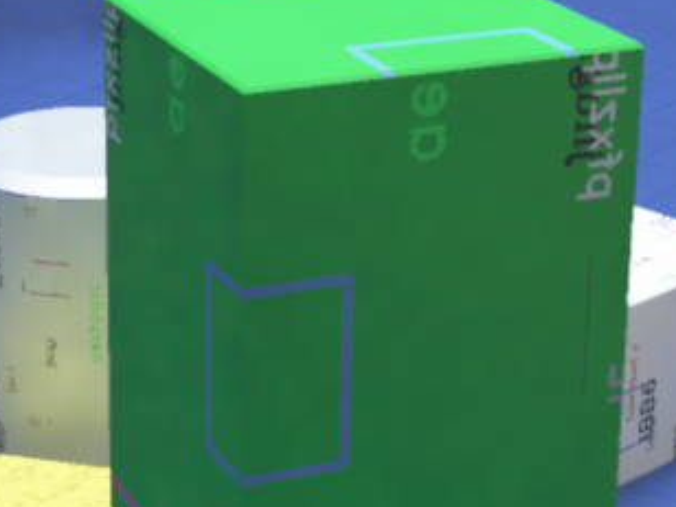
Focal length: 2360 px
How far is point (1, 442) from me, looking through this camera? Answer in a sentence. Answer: I'd say 666 mm.
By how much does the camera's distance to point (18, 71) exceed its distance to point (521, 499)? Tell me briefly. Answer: by 699 mm
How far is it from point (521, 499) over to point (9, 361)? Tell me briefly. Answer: Around 264 mm, point to point.
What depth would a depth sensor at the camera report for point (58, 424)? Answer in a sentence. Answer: Its depth is about 656 mm.
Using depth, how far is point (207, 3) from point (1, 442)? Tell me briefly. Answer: Just about 273 mm.
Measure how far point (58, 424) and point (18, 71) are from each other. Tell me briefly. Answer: Roughly 489 mm in a straight line.
